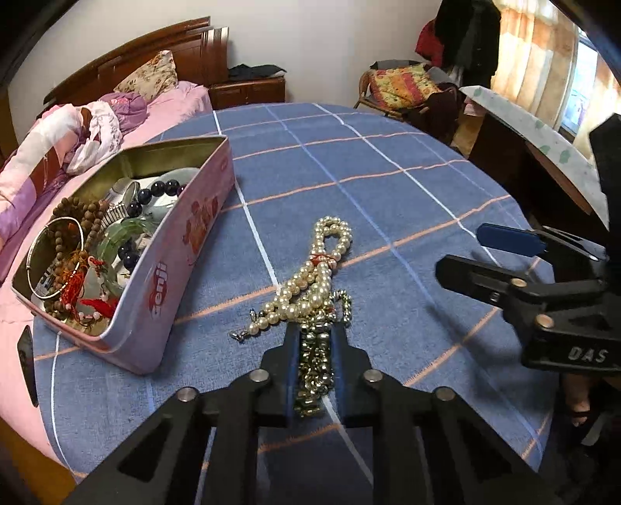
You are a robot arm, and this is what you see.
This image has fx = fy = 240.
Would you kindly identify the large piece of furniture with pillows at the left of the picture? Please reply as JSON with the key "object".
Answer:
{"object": "bed"}
How far from the camera would you say the surface at (441,119) is (mm)?
Answer:
957mm.
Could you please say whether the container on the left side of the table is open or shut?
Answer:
The container is open, with its contents visible.
hey which is further back, the round blue checked table located at (388,186) or the pink tin located at (182,241)
Answer:
The round blue checked table.
distance camera the surface at (313,153)
In mm, please.
Answer:
250mm.
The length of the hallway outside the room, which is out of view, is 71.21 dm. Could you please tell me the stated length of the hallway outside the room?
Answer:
71.21 dm
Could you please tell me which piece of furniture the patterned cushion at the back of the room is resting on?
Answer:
On a chair
